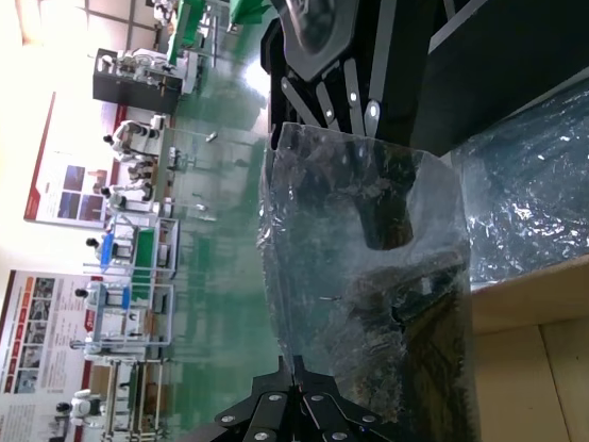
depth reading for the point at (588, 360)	1.2 feet
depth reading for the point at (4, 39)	21.1 feet
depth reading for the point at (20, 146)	21.7 feet
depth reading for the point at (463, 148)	1.6 feet
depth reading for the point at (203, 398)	13.4 feet
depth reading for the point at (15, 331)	19.5 feet
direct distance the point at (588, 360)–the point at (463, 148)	0.8 feet
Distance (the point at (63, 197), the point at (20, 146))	3.6 feet
